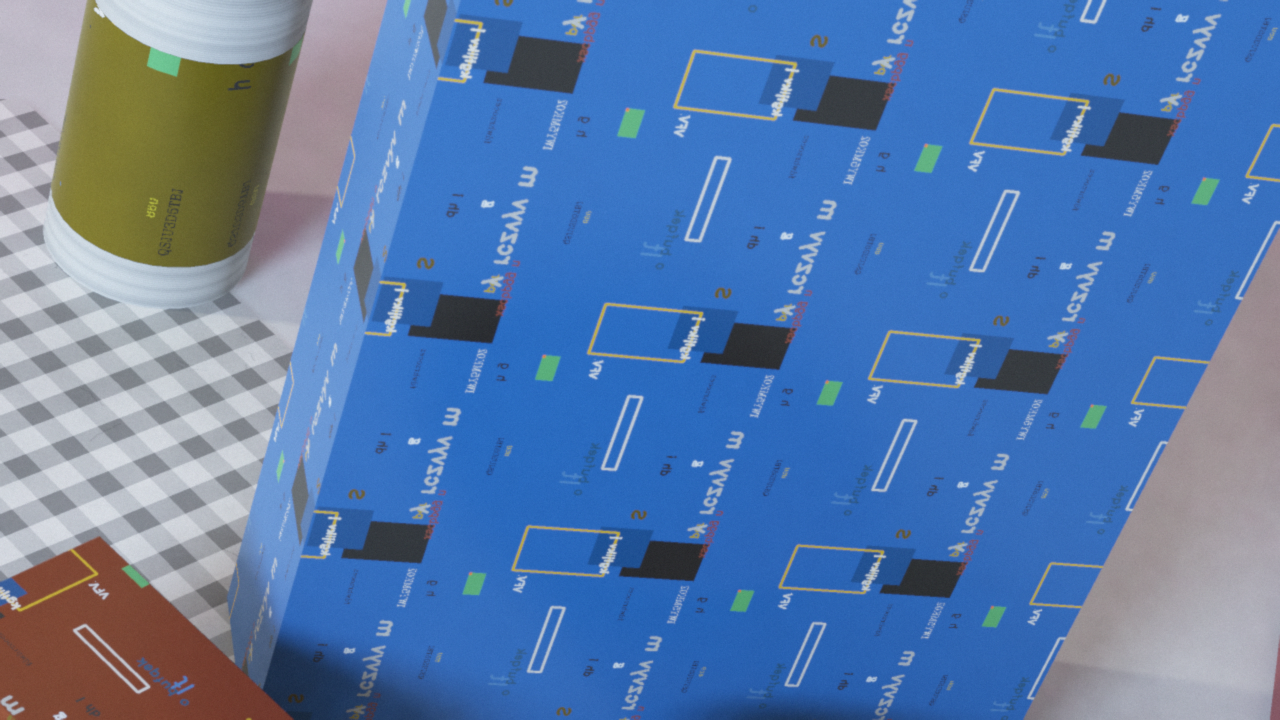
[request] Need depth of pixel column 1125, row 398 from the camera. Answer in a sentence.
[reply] Pixel column 1125, row 398 sits about 67.3 centimeters away.
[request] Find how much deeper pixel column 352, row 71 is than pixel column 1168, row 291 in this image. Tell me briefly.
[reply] 27.6 centimeters farther.
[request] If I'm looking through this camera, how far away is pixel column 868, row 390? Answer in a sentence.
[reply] The depth is 65.5 centimeters.
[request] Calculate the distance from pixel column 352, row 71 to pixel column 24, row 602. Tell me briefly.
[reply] About 32.8 centimeters, straight-line.
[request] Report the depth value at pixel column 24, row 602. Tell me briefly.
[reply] 63.9 centimeters, roughly.
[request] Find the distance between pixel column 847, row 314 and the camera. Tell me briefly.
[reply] Close to 63.9 centimeters.
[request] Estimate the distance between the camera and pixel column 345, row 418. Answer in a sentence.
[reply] Its depth is about 63.0 centimeters.
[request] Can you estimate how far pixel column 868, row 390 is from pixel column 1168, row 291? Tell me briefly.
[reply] 7.1 centimeters
